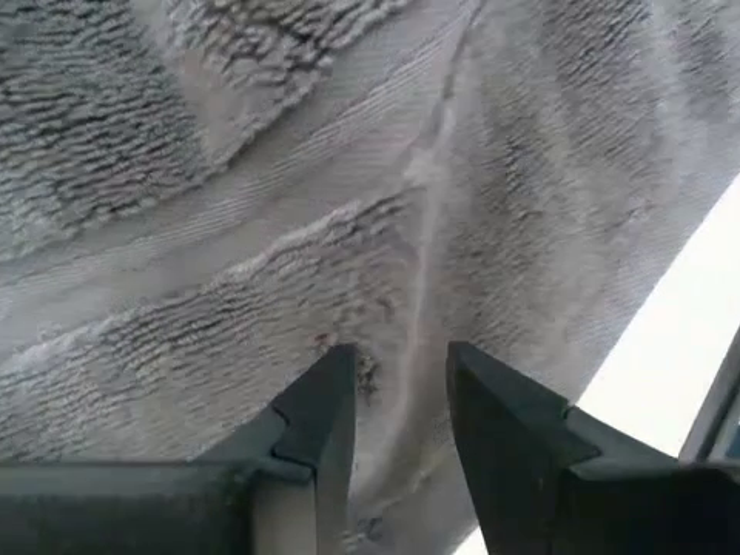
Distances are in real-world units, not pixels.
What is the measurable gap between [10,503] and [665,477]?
0.052m

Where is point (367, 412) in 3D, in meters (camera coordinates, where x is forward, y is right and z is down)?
(0.132, -0.001, 0.036)

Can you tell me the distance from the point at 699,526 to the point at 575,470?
1.8cm

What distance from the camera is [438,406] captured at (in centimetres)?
13.9

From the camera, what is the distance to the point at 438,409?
5.47 inches

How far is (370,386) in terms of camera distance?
132 millimetres

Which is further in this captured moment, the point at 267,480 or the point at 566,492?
the point at 566,492

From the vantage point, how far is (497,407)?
3.05 inches

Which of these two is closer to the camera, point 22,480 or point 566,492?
point 22,480

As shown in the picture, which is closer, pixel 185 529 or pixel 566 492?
pixel 185 529

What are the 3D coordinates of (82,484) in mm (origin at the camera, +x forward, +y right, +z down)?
(34, -20, 14)

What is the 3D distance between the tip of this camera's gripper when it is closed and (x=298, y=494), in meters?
0.066

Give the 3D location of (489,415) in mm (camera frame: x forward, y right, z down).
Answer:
(81, 19, 22)

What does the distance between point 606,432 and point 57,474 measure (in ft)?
0.210

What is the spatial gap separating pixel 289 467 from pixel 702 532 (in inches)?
1.51

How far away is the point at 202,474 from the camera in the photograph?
3.4 cm

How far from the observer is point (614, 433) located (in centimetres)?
6.7

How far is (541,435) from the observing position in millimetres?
66

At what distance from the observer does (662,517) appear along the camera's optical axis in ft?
0.143

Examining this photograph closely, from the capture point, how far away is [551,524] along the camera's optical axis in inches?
2.44

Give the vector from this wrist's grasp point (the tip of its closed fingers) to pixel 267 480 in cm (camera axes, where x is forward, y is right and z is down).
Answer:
(-7.4, -1.6, -0.6)
